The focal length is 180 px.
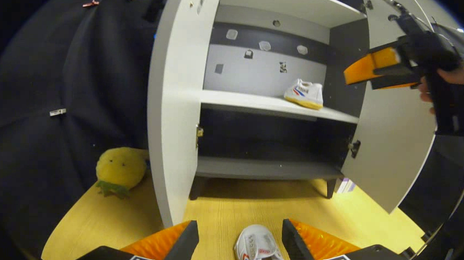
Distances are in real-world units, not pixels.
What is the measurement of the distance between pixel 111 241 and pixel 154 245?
357 mm

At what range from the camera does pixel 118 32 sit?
1.882 feet

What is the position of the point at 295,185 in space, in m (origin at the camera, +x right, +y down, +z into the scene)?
(0.238, 0.236, 0.600)

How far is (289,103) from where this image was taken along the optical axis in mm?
469

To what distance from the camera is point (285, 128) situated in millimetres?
700

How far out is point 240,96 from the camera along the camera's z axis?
0.486 m

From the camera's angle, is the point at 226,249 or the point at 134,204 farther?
the point at 134,204

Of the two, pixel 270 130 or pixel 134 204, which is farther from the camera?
pixel 270 130

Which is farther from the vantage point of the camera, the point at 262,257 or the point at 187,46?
the point at 262,257

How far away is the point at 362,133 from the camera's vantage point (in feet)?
1.343

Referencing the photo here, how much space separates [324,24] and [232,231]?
95.3 centimetres

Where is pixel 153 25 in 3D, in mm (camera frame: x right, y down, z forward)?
(-354, -539, 597)

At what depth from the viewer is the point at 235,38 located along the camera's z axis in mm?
587

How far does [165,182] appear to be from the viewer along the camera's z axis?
175 millimetres

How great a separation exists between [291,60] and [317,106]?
326 millimetres

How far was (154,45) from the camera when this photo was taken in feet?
0.414

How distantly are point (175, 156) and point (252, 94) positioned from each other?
0.510 m
